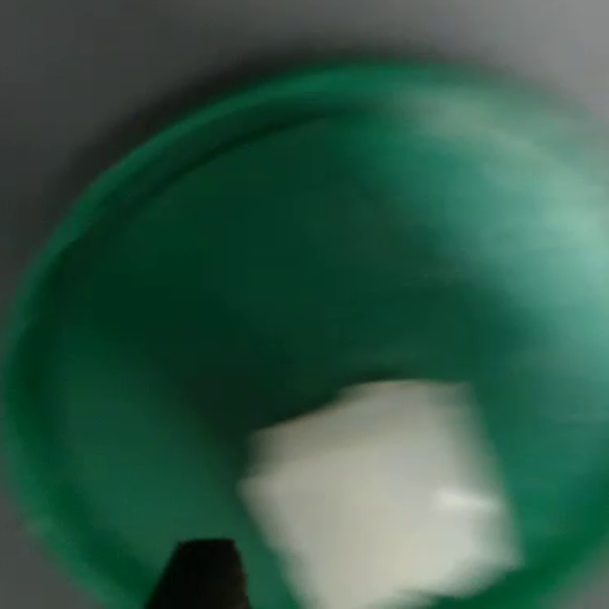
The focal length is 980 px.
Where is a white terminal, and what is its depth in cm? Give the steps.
Position in the image: (381, 488)
Opposite edges: (270, 540), (488, 462)
Size in the image = √((488 - 270)² + (540 - 462)²) = 232 px
True size ≈ 3.3 cm
Depth = focal length · true size / size in the image = 980 · 3.3 / 232 = 13.9 cm
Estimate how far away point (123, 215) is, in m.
0.119
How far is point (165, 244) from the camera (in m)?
0.121
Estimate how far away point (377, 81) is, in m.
0.116
